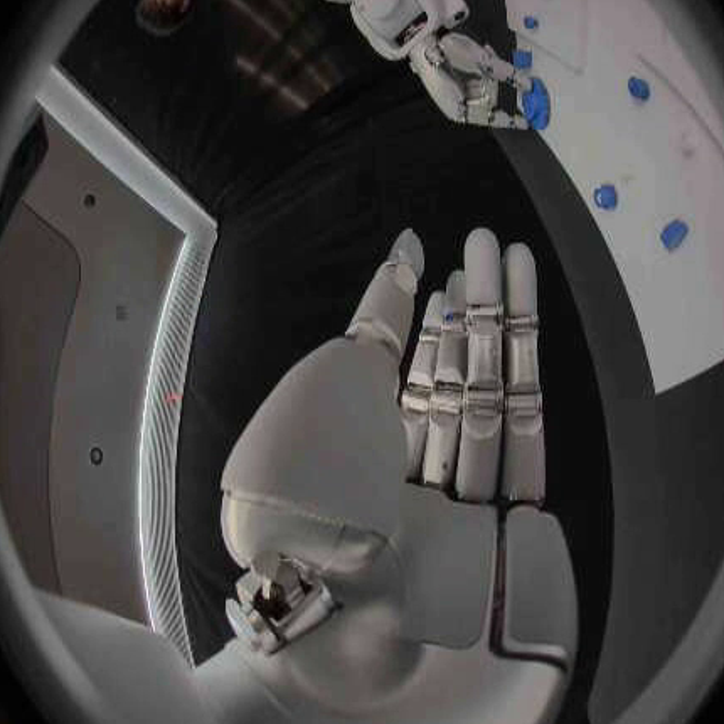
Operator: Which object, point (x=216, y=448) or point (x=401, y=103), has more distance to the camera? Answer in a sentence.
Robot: Point (x=401, y=103) lies farther out.
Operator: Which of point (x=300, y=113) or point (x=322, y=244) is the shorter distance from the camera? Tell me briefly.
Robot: Point (x=322, y=244), it seems.
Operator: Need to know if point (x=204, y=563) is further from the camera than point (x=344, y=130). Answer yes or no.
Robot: no
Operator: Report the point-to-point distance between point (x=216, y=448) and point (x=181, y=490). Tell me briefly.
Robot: Approximately 42 cm.
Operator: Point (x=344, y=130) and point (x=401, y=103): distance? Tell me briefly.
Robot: Looks like 38 cm.
